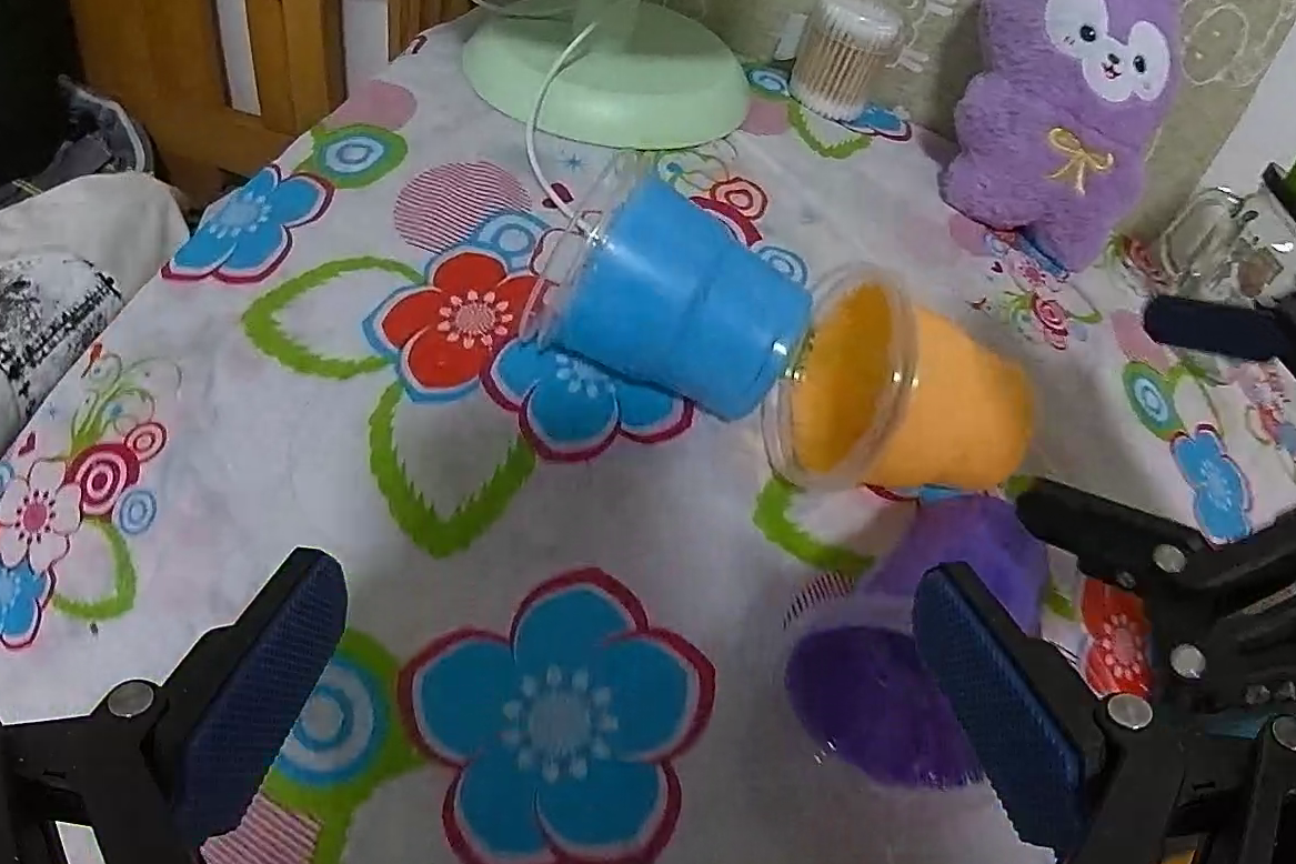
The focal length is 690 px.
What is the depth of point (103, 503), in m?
0.18
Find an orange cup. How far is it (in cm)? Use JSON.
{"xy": [886, 399], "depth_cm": 19.5}
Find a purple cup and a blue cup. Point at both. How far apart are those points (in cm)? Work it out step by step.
Purple cup: pixel (868, 700), depth: about 17.9 cm
Blue cup: pixel (652, 293), depth: about 20.9 cm
Gap in the image plane: about 13.9 cm
Depth gap = 20.9 - 17.9 = 3.0 cm
Distance = sqrt(gap in the image plane^2 + depth gap^2) = sqrt(13.9^2 + 3.0^2) = 14.2 cm
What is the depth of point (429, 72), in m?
0.36
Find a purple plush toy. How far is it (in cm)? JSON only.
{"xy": [1065, 108], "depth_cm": 31.0}
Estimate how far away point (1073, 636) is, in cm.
21.1
